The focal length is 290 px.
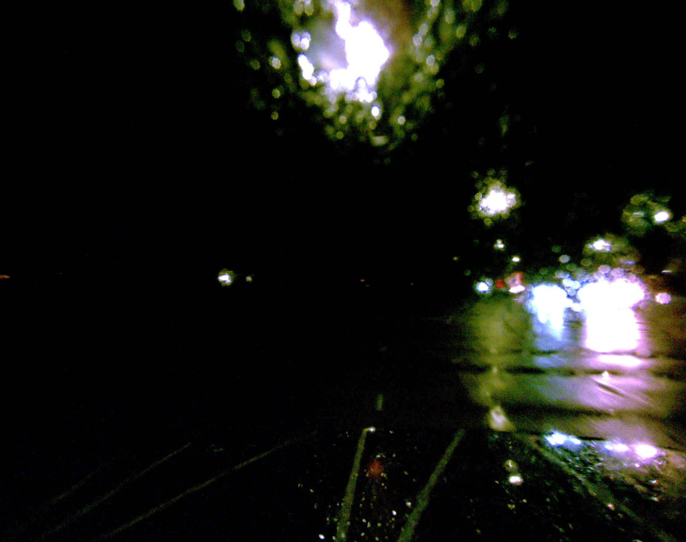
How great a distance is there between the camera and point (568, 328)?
8.73 metres

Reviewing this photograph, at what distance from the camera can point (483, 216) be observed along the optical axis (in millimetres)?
33150

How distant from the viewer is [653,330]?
766 centimetres

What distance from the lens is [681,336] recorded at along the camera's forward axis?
22.0 feet

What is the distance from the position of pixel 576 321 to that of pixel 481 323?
12.9ft

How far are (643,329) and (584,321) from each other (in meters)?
2.03

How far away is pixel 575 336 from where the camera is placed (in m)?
7.41

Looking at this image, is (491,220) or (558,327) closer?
(558,327)

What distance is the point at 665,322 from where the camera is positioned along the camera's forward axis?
9072mm

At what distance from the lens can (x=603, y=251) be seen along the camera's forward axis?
5751 centimetres

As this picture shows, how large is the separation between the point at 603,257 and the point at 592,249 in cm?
302

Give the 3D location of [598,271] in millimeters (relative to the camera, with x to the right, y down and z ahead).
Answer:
(64584, -21, 58493)

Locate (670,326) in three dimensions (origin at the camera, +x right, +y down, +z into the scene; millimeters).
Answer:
(12300, 1925, 8353)

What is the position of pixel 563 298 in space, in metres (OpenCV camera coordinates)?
(23.33, 2.66, 24.59)

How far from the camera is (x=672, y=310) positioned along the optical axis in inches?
525

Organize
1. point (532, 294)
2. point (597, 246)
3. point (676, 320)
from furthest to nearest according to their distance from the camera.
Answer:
point (597, 246), point (532, 294), point (676, 320)

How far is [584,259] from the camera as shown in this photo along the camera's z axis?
197 ft

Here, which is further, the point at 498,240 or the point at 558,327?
the point at 498,240

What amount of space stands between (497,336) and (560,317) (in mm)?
6358

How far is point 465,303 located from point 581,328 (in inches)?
452

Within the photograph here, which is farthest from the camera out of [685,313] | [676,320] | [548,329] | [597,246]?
[597,246]

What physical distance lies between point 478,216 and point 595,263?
5120 cm
